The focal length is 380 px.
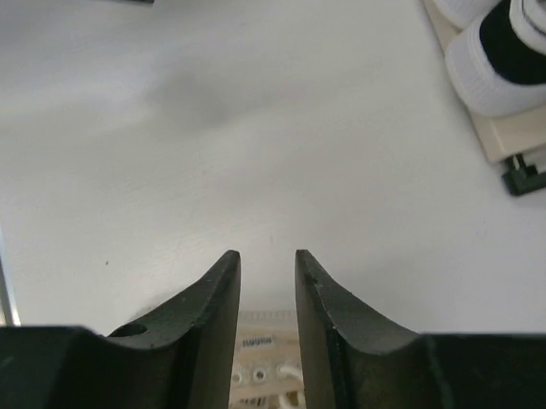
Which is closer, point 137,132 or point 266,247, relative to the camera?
point 266,247

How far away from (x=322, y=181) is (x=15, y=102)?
1.005ft

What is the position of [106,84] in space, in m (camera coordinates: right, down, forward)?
(-0.161, -0.115, 0.362)

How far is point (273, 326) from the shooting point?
0.304 m

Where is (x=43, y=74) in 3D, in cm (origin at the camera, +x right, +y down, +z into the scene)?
(-22.5, -12.7, 36.8)

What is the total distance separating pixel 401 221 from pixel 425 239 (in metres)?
0.025

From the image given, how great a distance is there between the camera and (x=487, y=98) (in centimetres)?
28.3

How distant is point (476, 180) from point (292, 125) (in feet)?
0.557

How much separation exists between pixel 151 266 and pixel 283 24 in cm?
25.8

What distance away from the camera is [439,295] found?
0.312m

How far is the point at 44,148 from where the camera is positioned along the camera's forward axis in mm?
355

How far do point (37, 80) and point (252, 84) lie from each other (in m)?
0.212

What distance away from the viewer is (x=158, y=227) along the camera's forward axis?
0.336 meters

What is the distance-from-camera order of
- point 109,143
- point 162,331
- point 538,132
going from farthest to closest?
point 109,143, point 538,132, point 162,331

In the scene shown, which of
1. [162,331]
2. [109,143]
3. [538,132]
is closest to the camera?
[162,331]

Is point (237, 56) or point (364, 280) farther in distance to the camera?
point (237, 56)

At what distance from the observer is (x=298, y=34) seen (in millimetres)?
360

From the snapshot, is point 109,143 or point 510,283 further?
point 109,143

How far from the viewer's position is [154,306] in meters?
0.324

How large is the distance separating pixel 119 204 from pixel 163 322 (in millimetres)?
287

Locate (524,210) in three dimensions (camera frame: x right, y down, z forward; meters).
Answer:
(0.218, 0.005, 0.320)

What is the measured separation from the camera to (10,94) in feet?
1.203

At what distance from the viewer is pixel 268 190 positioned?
33.6 cm
